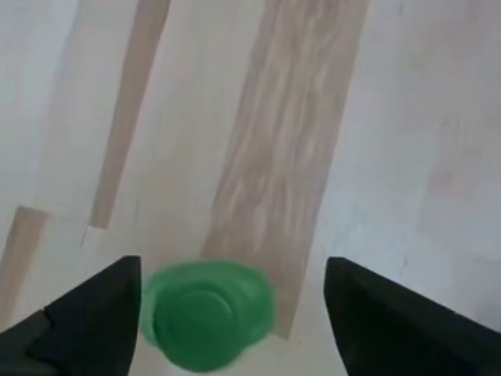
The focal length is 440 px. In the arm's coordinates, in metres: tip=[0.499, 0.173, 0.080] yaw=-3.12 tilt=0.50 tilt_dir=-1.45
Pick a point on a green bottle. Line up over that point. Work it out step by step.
Green bottle: pixel (208, 297)
Spot straight below the gripper: (233, 273)
Offset right in the picture ≈ -0.006 m
Offset up in the picture ≈ -0.005 m
Picture right, in the arm's axes = (cos(yaw), sin(yaw)) = (cos(-3.12), sin(-3.12)) = (-1.000, -0.022)
Picture up, in the arm's axes = (-sin(yaw), cos(yaw)) = (0.022, -1.000)
Move = offset right × picture right + offset up × picture up = -0.006 × (-1.000, -0.022) + (-0.005) × (0.022, -1.000) = (0.006, 0.005) m
Target = tip + move = (0.499, 0.173) + (0.006, 0.005) = (0.505, 0.178) m
Distance to move = √(0.006² + 0.005²) = 0.008 m
Already lined up (within 0.02 m)? 0.008 < 0.02, so yes
